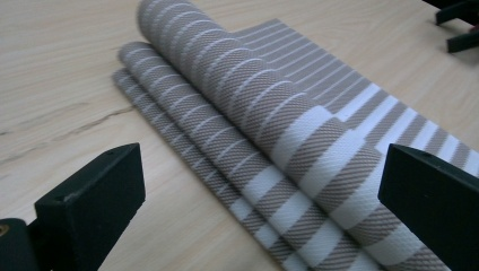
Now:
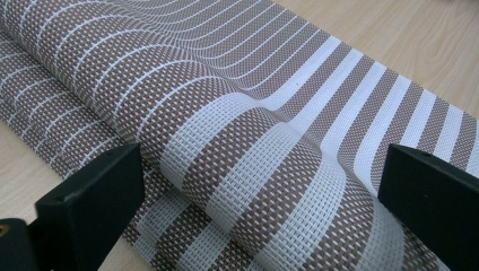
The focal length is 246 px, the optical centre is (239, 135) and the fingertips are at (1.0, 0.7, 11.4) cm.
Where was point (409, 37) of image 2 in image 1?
[437, 92]
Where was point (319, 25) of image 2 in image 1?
[362, 73]
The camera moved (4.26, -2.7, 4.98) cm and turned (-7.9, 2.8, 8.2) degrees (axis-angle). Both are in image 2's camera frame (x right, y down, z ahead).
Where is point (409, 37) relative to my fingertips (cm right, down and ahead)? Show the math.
Match in image 1: (437, 92)
Lens distortion: small
Corrected for the turn = (437, 92) rotated by (7.9, -2.8, -8.2) degrees = (415, 31)
Disparity in x = 415 − 409 = 6 px, too small to triangulate
Depth by eye ≈ 25.4 cm
Right of the camera ≈ 17.7 cm
Down from the camera ≈ -10.2 cm
Offset = (right, down, depth) − fingertips = (17.7, -10.2, 25.4) − (1.0, 0.7, 11.4) = (16.7, -10.9, 14.0) cm
Between the fingers? no
